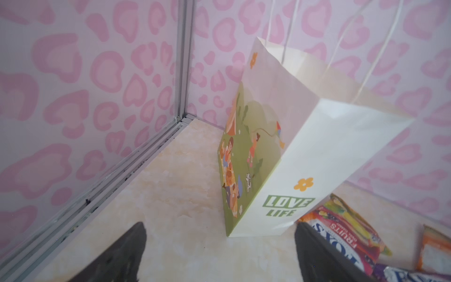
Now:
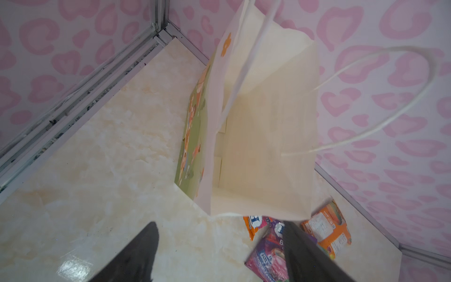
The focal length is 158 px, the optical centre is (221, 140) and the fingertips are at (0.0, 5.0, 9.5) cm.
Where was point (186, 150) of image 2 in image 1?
[235, 190]
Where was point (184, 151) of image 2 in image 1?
[232, 192]
